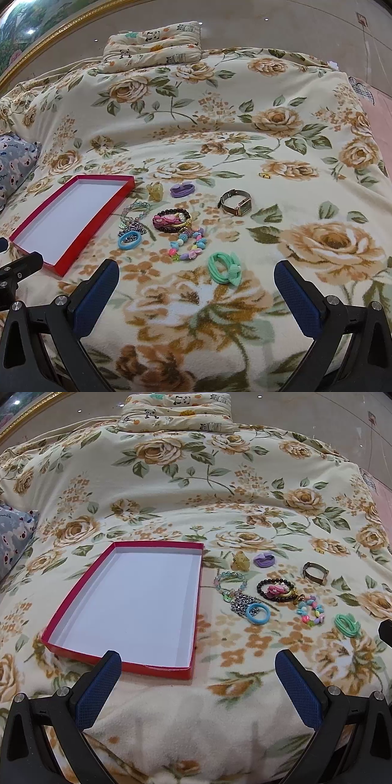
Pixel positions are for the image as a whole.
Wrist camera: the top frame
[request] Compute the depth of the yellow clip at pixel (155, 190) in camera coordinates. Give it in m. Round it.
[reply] 0.37 meters
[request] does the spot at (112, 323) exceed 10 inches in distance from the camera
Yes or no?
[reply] No
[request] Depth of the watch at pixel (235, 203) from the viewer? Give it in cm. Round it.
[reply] 33 centimeters
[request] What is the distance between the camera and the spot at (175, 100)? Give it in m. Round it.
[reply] 0.63 meters
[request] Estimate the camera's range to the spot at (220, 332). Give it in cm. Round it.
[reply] 14 centimeters
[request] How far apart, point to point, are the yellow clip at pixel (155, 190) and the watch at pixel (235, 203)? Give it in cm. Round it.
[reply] 16 centimeters
